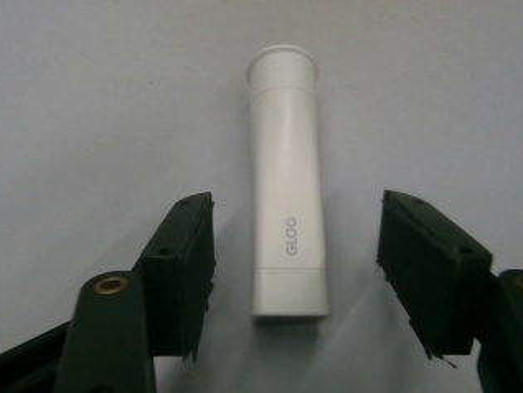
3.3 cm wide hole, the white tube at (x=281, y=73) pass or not Yes
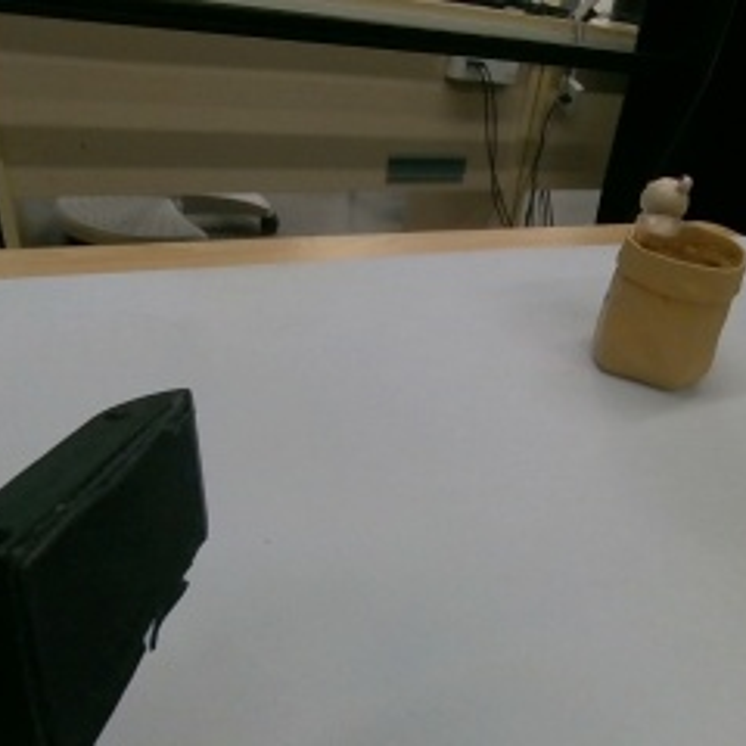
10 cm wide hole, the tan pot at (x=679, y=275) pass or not Yes
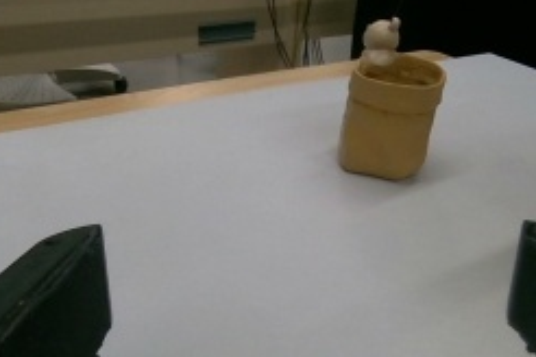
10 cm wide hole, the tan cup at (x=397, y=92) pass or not Yes
